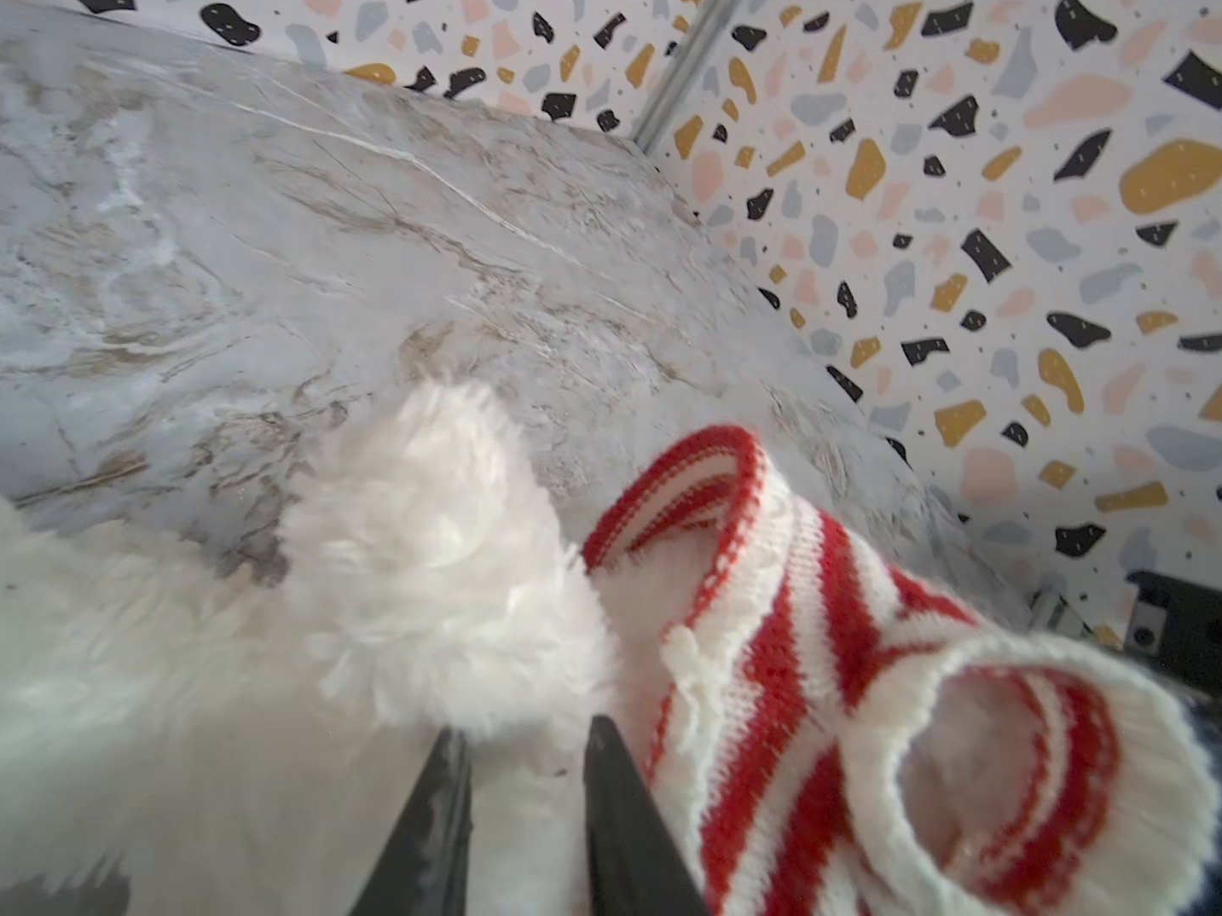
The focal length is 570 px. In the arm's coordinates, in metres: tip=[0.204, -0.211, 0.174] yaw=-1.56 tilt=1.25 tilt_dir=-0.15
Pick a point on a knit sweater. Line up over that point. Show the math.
Knit sweater: at (819, 615)
Going straight down, the gripper lands at: (521, 764)
Error right in the picture ≈ 0.056 m
Error up in the picture ≈ 0.026 m
Picture right, in the arm's axes = (cos(yaw), sin(yaw)) = (cos(-1.56), sin(-1.56)) = (0.011, -1.000)
Picture up, in the arm's axes = (-sin(yaw), cos(yaw)) = (1.000, 0.011)
Move = error right × picture right + error up × picture up = 0.056 × (0.011, -1.000) + 0.026 × (1.000, 0.011) = (0.027, -0.056) m
Goal = tip + move = (0.204, -0.211) + (0.027, -0.056) = (0.231, -0.267) m
Length of the move = √(0.027² + (-0.056)²) = 0.062 m
Already lined up (within 0.02 m)? 0.062 ≥ 0.02, so no
